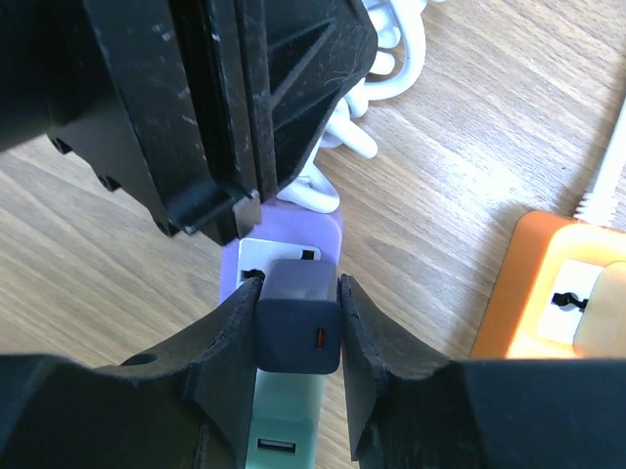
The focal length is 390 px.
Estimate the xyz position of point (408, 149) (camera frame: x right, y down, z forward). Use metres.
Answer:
(0.040, -0.038, 0.165)

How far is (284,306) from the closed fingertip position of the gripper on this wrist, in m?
0.031

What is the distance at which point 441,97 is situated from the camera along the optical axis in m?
0.158

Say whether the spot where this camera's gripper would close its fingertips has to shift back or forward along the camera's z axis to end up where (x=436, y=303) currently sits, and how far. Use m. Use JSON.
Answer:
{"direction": "forward", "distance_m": 0.031}

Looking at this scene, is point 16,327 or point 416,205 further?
point 16,327

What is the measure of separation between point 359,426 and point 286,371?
4.0 cm

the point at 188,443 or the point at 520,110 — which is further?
the point at 520,110

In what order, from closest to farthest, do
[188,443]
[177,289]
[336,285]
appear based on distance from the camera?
1. [188,443]
2. [336,285]
3. [177,289]

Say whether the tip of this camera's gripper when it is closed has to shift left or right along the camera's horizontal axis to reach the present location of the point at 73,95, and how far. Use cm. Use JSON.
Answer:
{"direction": "left", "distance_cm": 2.9}

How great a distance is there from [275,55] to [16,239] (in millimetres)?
187

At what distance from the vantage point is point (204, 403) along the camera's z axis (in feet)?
0.235

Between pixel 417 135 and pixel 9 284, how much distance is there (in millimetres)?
217

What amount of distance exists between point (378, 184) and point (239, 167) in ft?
0.366

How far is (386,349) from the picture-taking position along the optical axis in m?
0.082

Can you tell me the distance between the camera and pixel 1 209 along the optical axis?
19.0 centimetres

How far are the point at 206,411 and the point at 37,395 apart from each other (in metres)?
0.043

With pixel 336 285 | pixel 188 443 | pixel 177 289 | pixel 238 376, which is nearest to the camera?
pixel 188 443

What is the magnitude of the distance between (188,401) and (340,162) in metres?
0.125

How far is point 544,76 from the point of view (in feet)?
0.500

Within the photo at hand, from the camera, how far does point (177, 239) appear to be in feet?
0.607

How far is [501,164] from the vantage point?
0.162 meters

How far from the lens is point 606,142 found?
0.156 m

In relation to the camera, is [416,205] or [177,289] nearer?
[416,205]

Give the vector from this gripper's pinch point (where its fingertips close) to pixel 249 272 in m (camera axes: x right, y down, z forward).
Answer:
(-0.020, -0.006, 0.002)

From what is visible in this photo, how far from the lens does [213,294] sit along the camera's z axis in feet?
0.623

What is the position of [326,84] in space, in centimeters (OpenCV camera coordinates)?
(0.3, -4.2, 10.6)

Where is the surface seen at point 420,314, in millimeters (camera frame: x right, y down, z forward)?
(50, 36, 182)
